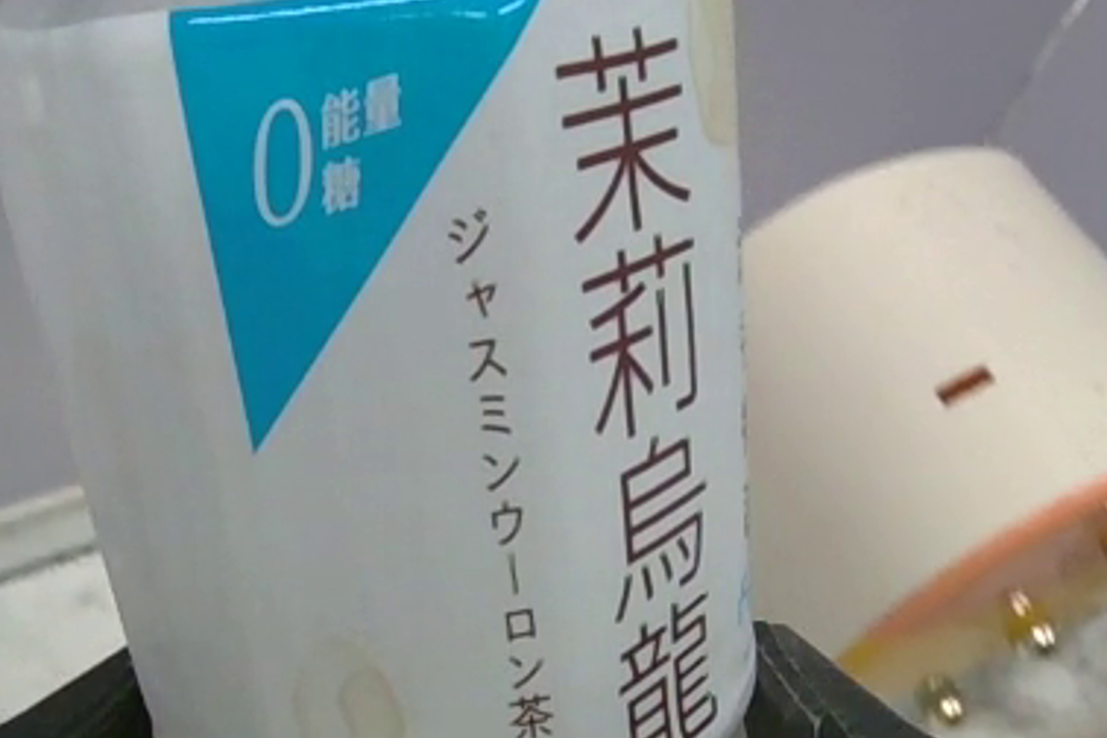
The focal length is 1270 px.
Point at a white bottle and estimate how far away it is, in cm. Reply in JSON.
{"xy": [355, 36], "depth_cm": 7.8}
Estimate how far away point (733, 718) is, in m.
0.111
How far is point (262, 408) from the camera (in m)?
0.088
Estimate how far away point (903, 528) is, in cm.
46.9
